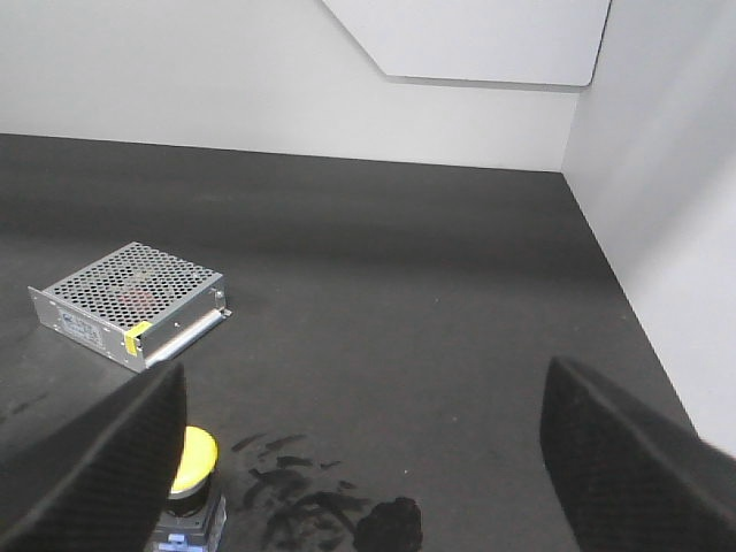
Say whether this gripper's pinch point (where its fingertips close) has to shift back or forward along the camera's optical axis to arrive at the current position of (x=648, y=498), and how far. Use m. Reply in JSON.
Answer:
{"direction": "back", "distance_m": 0.038}

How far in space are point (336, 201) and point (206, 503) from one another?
45.8 centimetres

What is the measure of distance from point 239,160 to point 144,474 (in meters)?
0.752

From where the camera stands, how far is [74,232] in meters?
0.629

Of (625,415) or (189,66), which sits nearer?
(625,415)

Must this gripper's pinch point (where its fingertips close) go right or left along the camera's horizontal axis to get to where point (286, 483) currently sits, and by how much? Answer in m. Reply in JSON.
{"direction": "left", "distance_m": 0.048}

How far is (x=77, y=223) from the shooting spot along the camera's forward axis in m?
0.646

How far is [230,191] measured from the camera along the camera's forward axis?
732 mm

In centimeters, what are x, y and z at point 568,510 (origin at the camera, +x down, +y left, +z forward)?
(4.8, -3.9, 11.0)

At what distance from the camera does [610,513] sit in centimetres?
9.4

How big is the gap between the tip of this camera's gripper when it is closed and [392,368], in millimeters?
347

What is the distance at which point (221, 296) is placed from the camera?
502mm

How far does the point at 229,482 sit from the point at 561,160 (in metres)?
0.643

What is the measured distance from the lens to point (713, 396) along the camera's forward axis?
0.399m

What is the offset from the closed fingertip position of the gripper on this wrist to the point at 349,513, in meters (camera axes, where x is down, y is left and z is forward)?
(0.126, 0.008, 0.231)

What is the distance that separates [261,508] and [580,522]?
0.288 meters

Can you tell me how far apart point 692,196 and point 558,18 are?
0.332 m

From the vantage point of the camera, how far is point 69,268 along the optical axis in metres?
0.570

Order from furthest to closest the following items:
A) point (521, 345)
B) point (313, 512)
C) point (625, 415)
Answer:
point (521, 345), point (313, 512), point (625, 415)

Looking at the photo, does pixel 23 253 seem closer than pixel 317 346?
No

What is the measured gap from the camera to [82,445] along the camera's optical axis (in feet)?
0.273

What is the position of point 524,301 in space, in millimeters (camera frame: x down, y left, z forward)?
(42, -155, 545)

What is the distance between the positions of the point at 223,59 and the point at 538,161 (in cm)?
46.1

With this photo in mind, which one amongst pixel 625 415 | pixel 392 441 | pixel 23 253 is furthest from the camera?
pixel 23 253

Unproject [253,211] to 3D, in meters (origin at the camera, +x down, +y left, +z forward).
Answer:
(-0.057, 0.131, 0.688)

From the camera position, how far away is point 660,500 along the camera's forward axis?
0.260 ft

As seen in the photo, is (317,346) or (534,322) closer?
(317,346)
